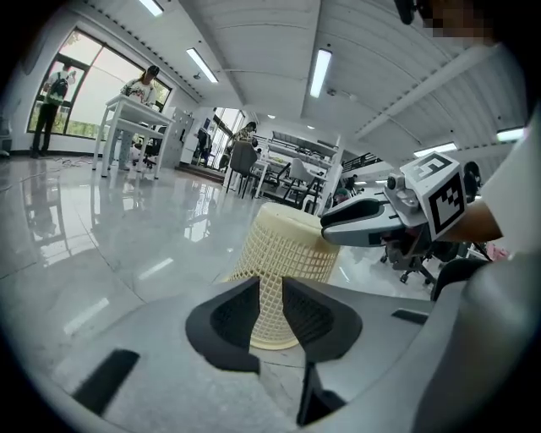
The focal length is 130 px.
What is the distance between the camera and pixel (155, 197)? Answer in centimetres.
74.3 cm.
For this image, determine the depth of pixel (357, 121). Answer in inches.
102.9 in.
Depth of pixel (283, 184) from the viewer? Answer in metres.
3.305 m.
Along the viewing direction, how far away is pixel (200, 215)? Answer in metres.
0.761 m.
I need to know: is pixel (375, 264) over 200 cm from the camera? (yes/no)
No.
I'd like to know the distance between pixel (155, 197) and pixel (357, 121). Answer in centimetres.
444.4 cm.
